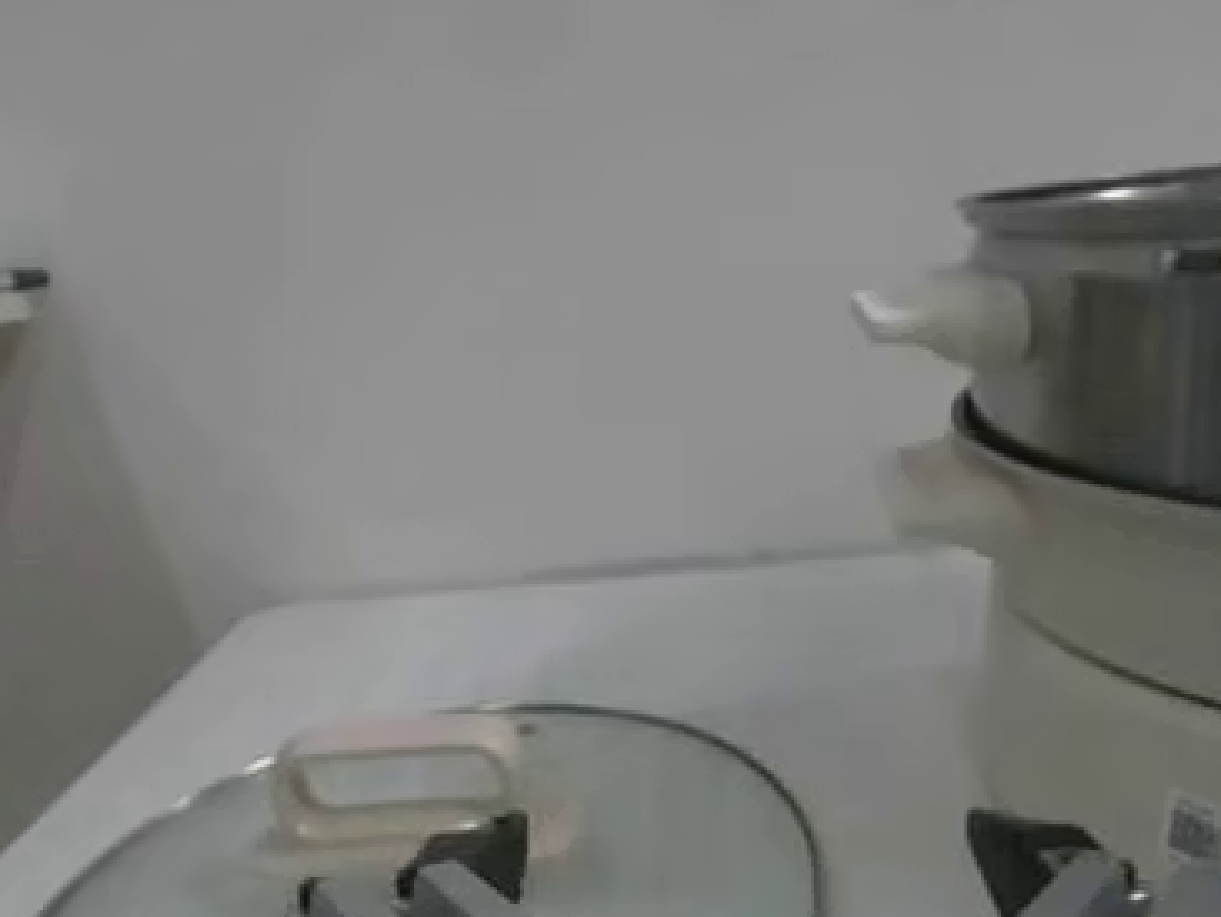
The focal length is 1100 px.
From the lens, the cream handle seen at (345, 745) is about 36.2 cm away.
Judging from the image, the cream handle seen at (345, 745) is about 8.6 cm long.
